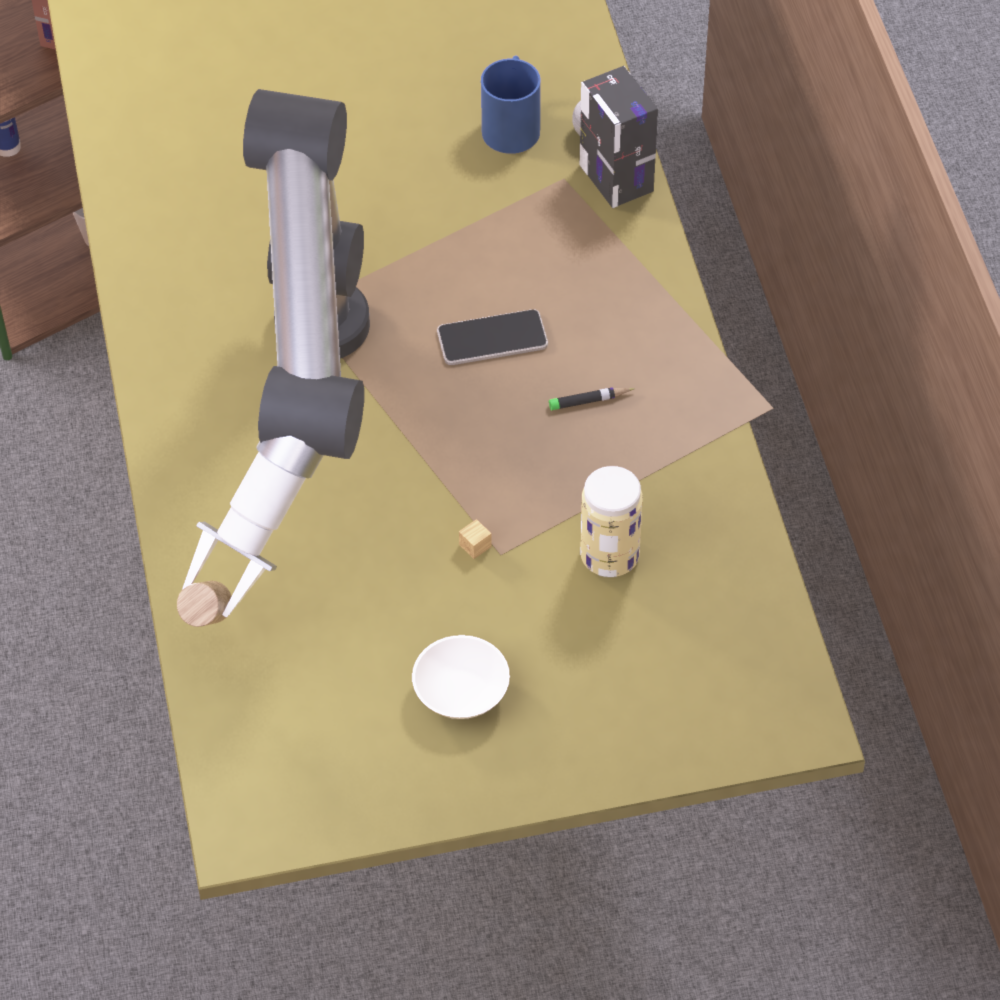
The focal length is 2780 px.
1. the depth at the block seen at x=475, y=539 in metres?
Approximately 3.53 m.
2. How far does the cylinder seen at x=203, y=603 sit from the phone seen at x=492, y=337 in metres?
Approximately 0.64 m.
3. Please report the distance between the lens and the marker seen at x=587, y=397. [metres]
Approximately 3.68 m.
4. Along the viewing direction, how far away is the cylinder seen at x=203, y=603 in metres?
Approximately 3.34 m.
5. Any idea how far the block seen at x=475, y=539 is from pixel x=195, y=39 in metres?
Approximately 1.02 m.
